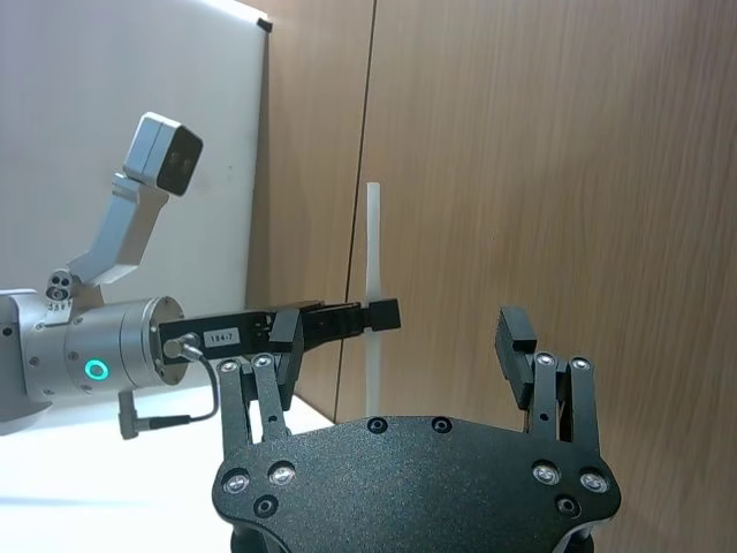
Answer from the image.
measured depth of the surface at (x=460, y=227) (millimetres): 495
the surface at (x=601, y=424) depth from viewpoint (millimetres): 369
the surface at (x=673, y=119) range from camera (millimetres): 335
the surface at (x=484, y=408) distance from viewpoint (millimetres): 464
proximity winner the surface at (x=430, y=108) vs the surface at (x=644, y=388): surface at (x=644, y=388)
Distance (the surface at (x=484, y=408), the surface at (x=673, y=119)) (millimetres): 305
estimated depth of the surface at (x=675, y=532) (millimetres): 324
